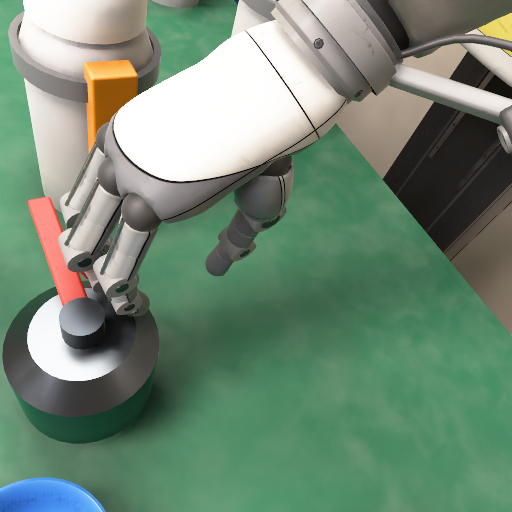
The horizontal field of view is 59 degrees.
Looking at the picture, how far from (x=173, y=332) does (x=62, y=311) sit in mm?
123

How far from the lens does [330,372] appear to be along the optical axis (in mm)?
377

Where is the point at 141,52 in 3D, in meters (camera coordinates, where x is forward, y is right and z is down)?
(0.309, -0.078, -0.139)

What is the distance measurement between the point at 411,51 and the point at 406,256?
315 mm

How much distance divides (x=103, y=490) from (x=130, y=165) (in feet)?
0.704

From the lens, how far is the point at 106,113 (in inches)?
11.91

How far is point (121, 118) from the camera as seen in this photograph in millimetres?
204

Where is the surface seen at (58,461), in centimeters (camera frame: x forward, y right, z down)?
(29.1, -12.7, 13.2)

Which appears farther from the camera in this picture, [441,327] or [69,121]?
[441,327]

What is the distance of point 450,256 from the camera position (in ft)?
3.530

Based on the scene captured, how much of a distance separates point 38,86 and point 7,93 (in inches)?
8.54

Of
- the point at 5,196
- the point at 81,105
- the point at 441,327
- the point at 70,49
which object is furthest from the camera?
the point at 441,327

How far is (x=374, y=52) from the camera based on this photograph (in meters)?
0.180

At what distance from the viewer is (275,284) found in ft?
1.360

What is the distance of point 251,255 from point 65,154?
18.0 centimetres

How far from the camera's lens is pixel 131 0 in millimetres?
274

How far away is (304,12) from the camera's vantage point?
0.591 ft

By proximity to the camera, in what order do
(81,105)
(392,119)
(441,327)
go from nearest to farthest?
(81,105), (441,327), (392,119)

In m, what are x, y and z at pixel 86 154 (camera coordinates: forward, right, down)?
(0.342, -0.128, -0.077)

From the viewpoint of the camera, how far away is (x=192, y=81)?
20.0cm

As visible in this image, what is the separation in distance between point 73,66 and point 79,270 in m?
0.140

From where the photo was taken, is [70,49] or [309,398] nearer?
[70,49]
